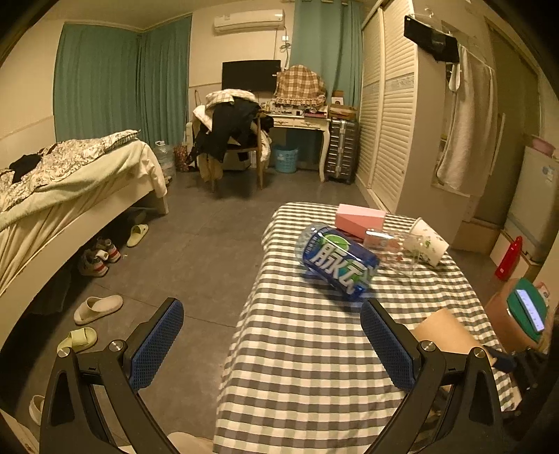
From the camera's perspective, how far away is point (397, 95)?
1127mm

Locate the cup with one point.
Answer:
(429,243)

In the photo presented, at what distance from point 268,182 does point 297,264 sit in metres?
1.970

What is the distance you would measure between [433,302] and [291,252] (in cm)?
25.5

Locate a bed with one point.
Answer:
(52, 196)

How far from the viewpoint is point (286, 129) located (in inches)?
93.90

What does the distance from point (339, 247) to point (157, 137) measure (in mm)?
3547

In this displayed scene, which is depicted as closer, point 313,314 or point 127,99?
point 313,314

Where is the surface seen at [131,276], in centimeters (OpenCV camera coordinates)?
(-75.9, 20.1, 97.3)

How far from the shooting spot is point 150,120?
2638 mm

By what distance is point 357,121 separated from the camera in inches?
82.62

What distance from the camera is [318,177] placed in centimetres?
241.9

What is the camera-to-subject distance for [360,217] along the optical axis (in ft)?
1.247

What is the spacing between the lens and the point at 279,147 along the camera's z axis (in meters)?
2.436

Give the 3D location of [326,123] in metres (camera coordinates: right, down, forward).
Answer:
(0.574, -1.201, 1.957)

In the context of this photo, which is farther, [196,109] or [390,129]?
[196,109]

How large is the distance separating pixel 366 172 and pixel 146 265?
80.41 inches

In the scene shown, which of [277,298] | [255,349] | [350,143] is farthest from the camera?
[350,143]

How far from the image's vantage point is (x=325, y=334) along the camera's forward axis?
228 millimetres
